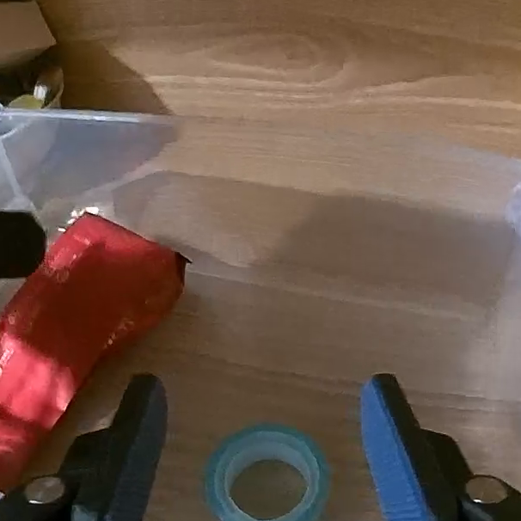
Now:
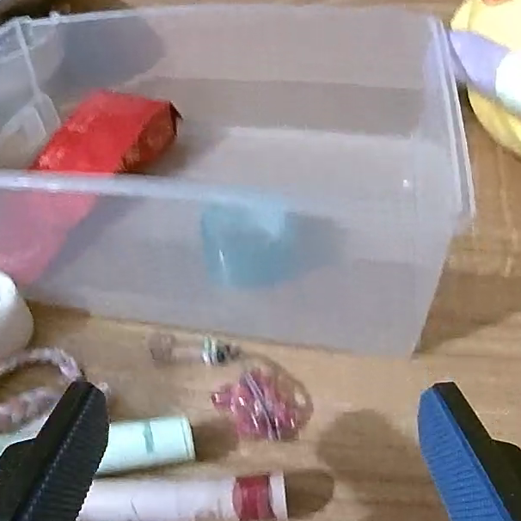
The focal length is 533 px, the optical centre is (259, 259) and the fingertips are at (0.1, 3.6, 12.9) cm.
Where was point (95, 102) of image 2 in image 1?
[81, 236]
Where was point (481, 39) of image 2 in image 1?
out of view
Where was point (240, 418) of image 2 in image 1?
out of view
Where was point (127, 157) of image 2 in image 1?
[118, 327]
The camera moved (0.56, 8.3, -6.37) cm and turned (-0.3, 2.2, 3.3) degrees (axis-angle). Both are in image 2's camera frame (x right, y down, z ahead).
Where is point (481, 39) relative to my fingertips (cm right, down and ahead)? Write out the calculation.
Match in image 1: out of view, so can't triangulate
Depth ≈ 21.4 cm
Right of the camera ≈ 10.2 cm
Down from the camera ≈ -10.1 cm
From the fingertips = (right, down, depth) - fingertips = (10.2, -10.1, 21.4) - (0.1, 3.6, 12.9) = (10.1, -13.7, 8.5) cm
Between the fingers? no
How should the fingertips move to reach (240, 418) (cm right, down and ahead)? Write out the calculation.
Match in image 1: out of view, so can't triangulate
Depth ≈ 18.1 cm
Right of the camera ≈ -0.6 cm
Down from the camera ≈ 5.6 cm
From the fingertips = (right, down, depth) - fingertips = (-0.6, 5.6, 18.1) - (0.1, 3.6, 12.9) = (-0.7, 2.0, 5.2) cm
Between the fingers? no
